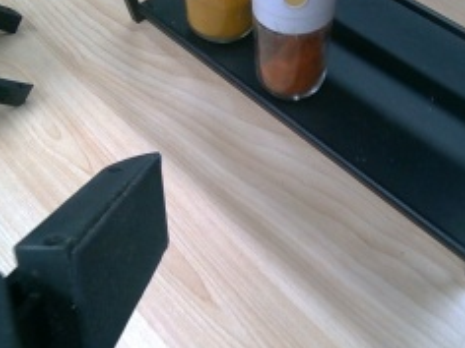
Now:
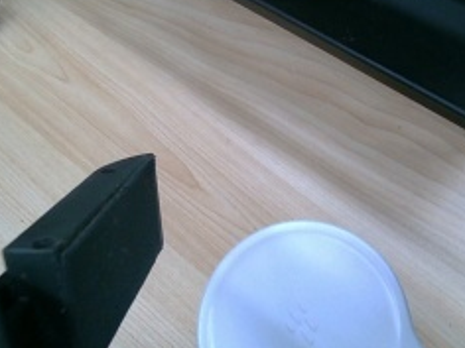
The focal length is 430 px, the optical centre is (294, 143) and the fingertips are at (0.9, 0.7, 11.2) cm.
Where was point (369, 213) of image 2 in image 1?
[368, 342]
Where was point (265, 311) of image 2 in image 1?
out of view
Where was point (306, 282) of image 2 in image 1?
out of view
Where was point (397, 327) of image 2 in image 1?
out of view
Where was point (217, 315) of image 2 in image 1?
out of view
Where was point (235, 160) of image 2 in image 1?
[246, 274]
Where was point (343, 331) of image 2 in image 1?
out of view
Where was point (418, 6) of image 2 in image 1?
[429, 129]
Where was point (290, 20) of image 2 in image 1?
[306, 134]
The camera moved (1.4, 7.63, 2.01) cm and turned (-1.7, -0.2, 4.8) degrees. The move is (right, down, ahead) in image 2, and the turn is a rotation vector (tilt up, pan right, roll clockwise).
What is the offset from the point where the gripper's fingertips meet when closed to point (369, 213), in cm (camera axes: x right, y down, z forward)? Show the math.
In image 1: (368, 342)
Lens distortion: small
Without the rotation = (368, 342) rotated by (1.7, 0.2, -4.8) degrees = (384, 320)
Parallax in y = 320 - 213 = 107 px
Pixels from centre = 320 - 143 = 177 px
Depth = (focal length · move down - pixels from centre · move ahead) / parallax = (430 · 7.63 - 177 · 2.01) / 107 = (3280.9 - 355.77) / 107 = 2925.13 / 107 = 27.3 cm
Right of the camera = (x - centre x) · depth / focal length = (369 - 294) · 27.3 / 430 = 4.8 cm
Down from the camera = (y - centre y) · depth / focal length = (213 - 143) · 27.3 / 430 = 4.4 cm
From the fingertips = (right, down, depth) - fingertips = (4.8, 4.4, 27.3) - (0.9, 0.7, 11.2) = (3.9, 3.7, 16.1) cm
Between the fingers? no
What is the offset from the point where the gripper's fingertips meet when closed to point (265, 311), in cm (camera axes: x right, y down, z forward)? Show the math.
In image 1: out of view, so can't triangulate
Depth ≈ 12.0 cm
Right of the camera = (x - centre x) · depth / focal length = (265 - 294) · 12.0 / 430 = -0.8 cm
Down from the camera = (y - centre y) · depth / focal length = (311 - 143) · 12.0 / 430 = 4.7 cm
From the fingertips = (right, down, depth) - fingertips = (-0.8, 4.7, 12.0) - (0.9, 0.7, 11.2) = (-1.7, 4.0, 0.8) cm
Between the fingers? no
